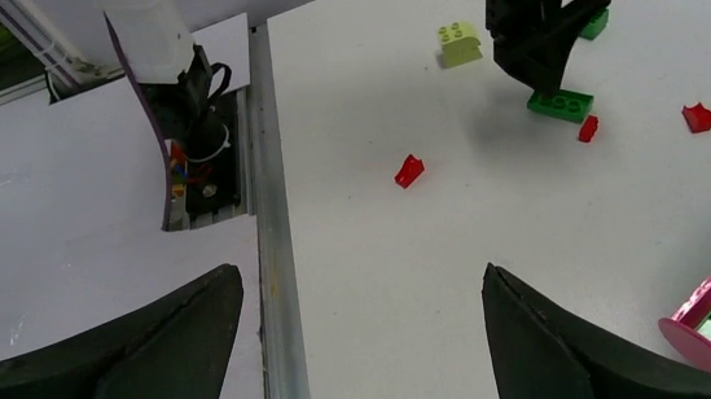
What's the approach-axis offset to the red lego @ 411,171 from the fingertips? 31.4 cm
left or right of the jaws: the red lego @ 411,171 right
